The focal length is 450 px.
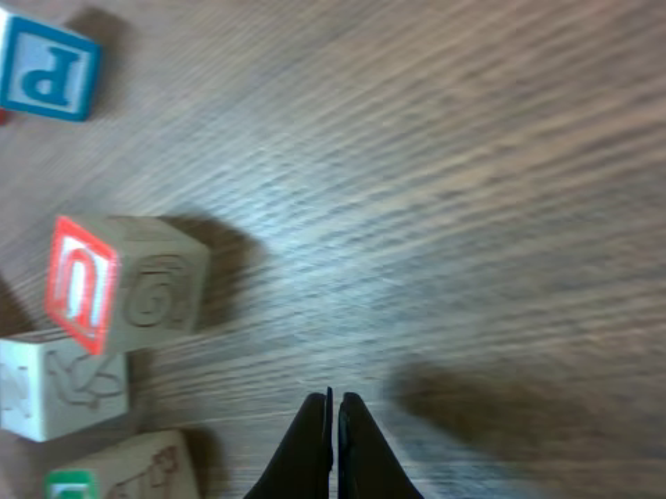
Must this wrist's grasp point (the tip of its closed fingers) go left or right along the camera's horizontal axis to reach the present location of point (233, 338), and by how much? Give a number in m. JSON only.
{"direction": "left", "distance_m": 0.029}

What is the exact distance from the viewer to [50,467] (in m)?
0.19

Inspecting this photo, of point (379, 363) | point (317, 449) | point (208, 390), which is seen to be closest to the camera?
point (317, 449)

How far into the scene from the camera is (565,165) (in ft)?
0.27

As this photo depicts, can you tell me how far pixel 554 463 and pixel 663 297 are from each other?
37 millimetres

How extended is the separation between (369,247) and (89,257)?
0.234 ft

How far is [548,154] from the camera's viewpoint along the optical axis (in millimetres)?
84

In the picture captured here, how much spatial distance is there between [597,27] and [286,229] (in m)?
0.08

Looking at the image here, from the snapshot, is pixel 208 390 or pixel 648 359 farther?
pixel 208 390

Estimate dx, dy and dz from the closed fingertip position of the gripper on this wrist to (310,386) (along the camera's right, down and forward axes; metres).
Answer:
(-0.006, 0.001, 0.021)

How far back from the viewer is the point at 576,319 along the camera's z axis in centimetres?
8.2

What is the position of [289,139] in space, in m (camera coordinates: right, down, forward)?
(-0.011, -0.028, 0.116)

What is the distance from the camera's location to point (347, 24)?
0.11 m

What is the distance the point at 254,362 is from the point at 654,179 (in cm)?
10.1

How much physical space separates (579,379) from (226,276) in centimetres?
9.1

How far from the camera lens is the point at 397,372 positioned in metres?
0.10

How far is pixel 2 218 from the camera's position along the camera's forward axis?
0.683 feet

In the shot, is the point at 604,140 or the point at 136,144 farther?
the point at 136,144

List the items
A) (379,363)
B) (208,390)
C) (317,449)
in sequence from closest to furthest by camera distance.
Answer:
(317,449) → (379,363) → (208,390)

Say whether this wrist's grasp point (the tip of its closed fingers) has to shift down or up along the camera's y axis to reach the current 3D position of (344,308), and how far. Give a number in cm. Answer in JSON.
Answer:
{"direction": "up", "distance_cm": 2.0}

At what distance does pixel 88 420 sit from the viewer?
0.15 m

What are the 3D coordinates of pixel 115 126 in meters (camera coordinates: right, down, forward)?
(-0.076, -0.043, 0.157)

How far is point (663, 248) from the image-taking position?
2.95 inches

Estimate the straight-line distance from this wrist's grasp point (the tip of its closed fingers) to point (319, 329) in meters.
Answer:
0.02

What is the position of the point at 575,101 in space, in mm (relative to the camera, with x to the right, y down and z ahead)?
(44, -27, 81)

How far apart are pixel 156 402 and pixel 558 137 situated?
142 mm
